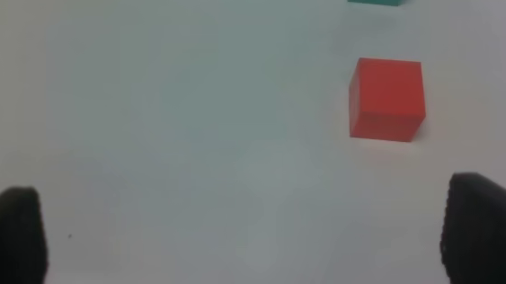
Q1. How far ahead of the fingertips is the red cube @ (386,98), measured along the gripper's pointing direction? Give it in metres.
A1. Still 0.204 metres.

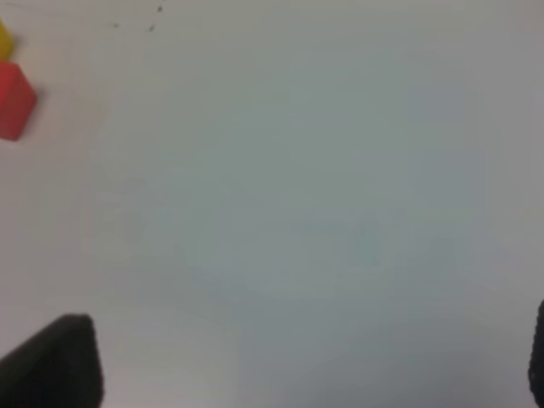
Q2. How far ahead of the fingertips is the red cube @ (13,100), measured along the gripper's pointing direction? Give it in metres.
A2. Still 0.254 metres.

